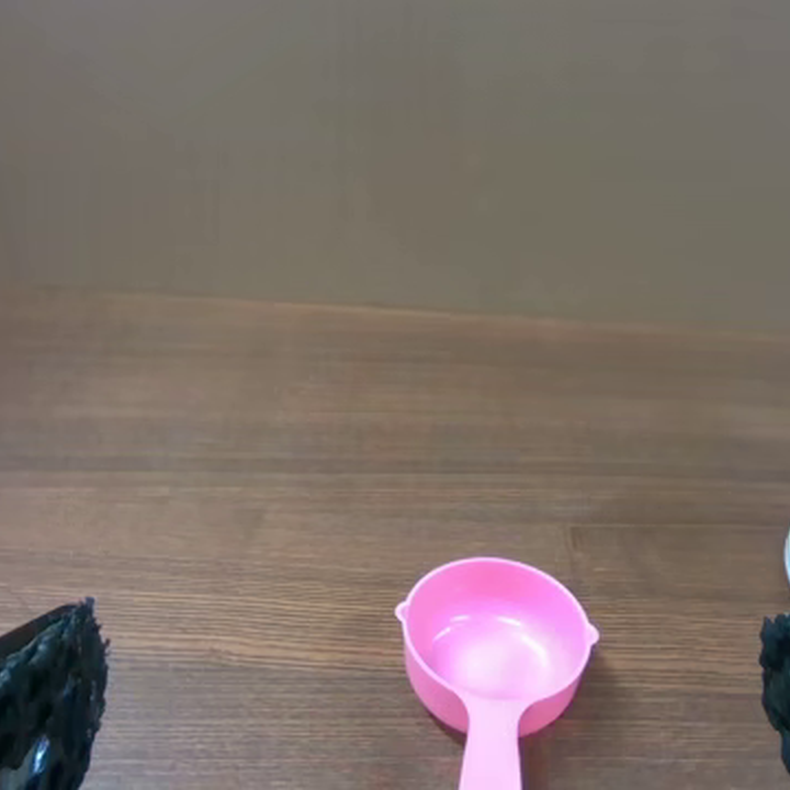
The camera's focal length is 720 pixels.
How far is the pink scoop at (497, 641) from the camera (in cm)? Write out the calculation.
Actual size ~ 7.5 cm
Endpoints: (459, 560), (538, 729)
Size in pixels = sqrt((538 - 459)**2 + (729 - 560)**2) = 187 px
Depth = focal length * actual size / size in pixels = 720 * 7.5 / 187 = 28.9 cm
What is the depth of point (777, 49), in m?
0.518
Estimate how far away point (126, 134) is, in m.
0.544
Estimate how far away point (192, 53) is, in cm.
51.5
